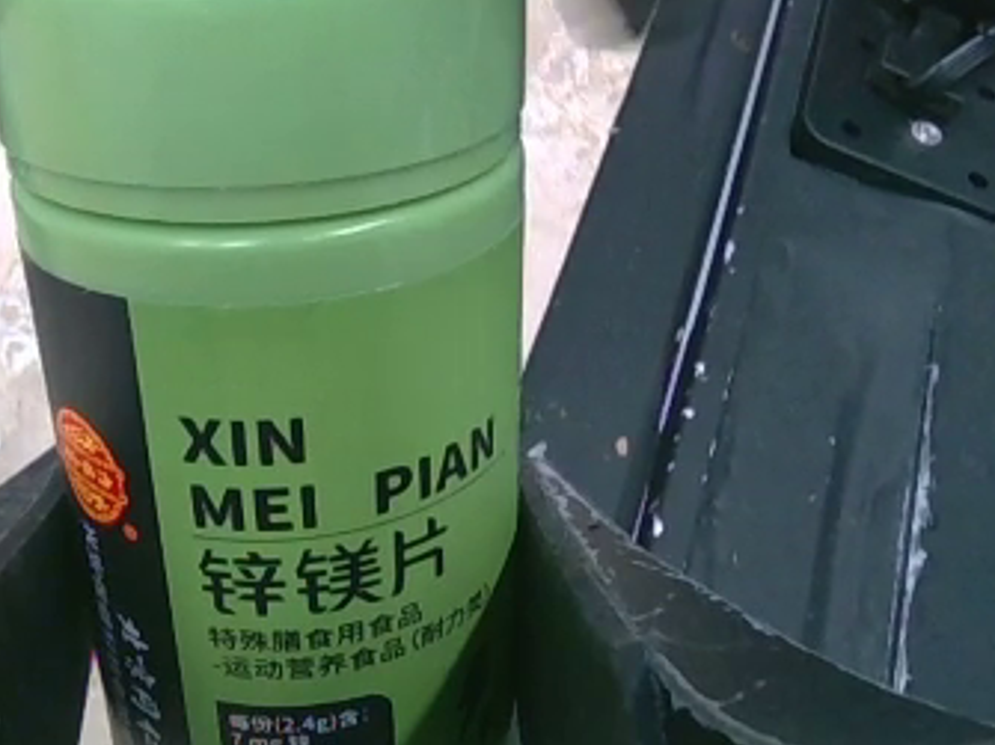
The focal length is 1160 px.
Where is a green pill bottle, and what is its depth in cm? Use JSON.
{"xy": [262, 108], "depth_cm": 8.7}
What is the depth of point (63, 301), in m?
0.10
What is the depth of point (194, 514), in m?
0.10
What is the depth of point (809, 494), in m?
0.28
